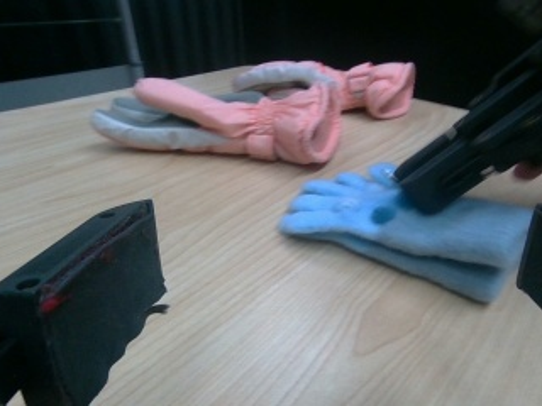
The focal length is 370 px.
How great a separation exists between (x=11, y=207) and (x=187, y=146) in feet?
0.418

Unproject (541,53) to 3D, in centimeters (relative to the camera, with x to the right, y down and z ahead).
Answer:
(13.4, -7.5, 17.0)

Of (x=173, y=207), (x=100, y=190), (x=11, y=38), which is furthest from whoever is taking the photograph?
(x=11, y=38)

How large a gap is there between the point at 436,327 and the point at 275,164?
18.4 centimetres

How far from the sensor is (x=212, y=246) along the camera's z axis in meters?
0.214

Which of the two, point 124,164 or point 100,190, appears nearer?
point 100,190

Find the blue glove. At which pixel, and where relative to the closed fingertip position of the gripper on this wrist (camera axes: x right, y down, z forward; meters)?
(454,242), offset (0.067, 0.011, 0.054)

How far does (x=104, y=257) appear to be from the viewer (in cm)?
7.1

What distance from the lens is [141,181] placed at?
0.935ft

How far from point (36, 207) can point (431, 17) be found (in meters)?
0.617

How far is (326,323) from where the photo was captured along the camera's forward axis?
163mm

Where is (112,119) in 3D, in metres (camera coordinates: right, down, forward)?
(-0.131, -0.070, 0.320)

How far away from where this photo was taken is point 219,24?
1.554 meters

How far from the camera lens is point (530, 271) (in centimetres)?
8.2

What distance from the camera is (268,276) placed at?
0.627 feet

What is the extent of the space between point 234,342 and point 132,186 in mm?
164

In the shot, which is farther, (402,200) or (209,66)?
(209,66)

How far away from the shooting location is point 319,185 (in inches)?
9.36
